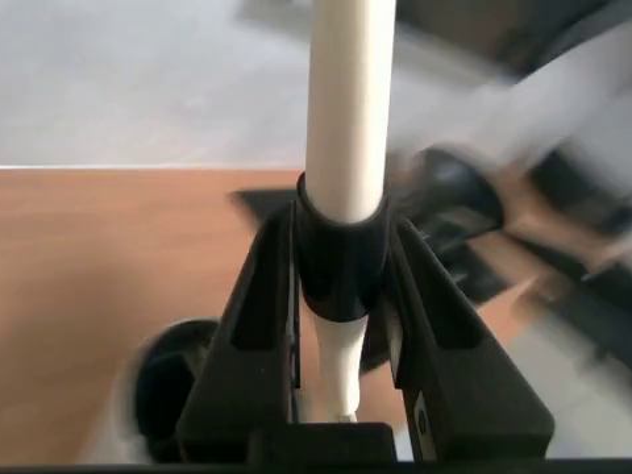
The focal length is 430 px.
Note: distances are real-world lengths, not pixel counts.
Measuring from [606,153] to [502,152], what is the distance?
0.385 m

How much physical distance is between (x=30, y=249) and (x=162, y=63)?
33.0 centimetres

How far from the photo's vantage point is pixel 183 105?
0.733 meters

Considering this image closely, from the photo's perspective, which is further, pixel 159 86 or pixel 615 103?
pixel 615 103

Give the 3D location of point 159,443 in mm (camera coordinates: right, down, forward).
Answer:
(-102, 134, 272)

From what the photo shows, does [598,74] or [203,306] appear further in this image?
[598,74]

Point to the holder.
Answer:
[169, 395]

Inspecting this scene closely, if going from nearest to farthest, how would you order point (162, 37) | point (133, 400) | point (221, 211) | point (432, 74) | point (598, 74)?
point (133, 400) < point (162, 37) < point (221, 211) < point (432, 74) < point (598, 74)

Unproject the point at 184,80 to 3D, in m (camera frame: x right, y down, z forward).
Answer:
(-0.214, -0.256, 0.692)

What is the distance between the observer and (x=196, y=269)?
65.9cm

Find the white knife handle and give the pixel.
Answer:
(350, 105)

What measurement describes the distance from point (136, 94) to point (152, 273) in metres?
0.285

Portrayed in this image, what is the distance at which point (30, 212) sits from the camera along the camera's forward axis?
0.566 meters

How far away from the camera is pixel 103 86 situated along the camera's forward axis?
24.17 inches

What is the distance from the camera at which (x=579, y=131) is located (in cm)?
165.8

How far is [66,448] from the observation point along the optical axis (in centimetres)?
40.6

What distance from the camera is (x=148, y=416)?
0.278 metres

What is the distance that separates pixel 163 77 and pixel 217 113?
0.144 meters

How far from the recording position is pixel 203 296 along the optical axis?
62.9 cm
